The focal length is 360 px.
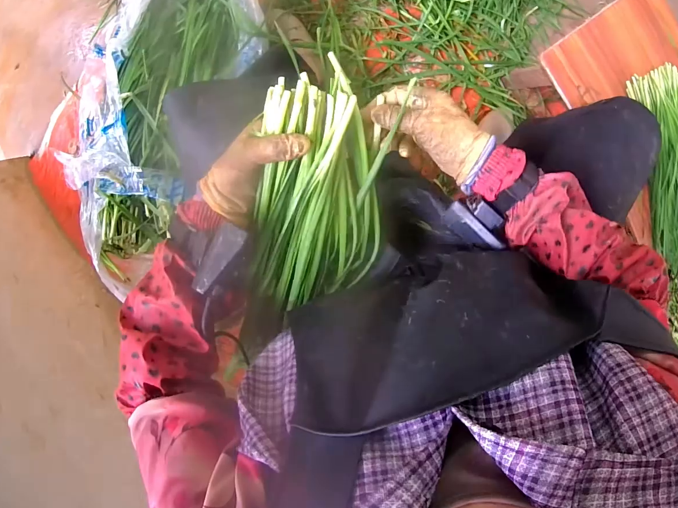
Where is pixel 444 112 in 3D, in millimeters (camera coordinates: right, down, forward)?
(94, -129, 293)

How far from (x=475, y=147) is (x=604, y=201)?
20.2cm

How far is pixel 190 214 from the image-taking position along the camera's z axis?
12.56 inches

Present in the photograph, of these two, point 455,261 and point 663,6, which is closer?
point 455,261

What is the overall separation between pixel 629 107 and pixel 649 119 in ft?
0.111

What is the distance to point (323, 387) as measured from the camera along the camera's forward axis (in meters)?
0.230

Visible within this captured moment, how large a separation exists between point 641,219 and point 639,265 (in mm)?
387

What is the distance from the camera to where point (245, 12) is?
0.453 metres

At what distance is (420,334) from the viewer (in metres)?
0.234

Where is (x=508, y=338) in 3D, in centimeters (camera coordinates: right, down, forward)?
(10.8, 5.9, 20.9)

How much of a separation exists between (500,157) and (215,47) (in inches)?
19.22

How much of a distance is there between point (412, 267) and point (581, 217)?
0.194 m

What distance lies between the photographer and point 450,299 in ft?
0.817

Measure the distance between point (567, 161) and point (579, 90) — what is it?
184 millimetres

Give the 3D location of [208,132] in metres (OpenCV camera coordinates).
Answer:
(-0.157, -0.134, 0.376)

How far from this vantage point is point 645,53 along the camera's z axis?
38.2 centimetres

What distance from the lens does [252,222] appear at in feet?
1.123

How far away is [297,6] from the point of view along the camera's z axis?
63.3 cm

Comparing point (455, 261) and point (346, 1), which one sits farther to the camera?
point (346, 1)

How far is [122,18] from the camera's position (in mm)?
407
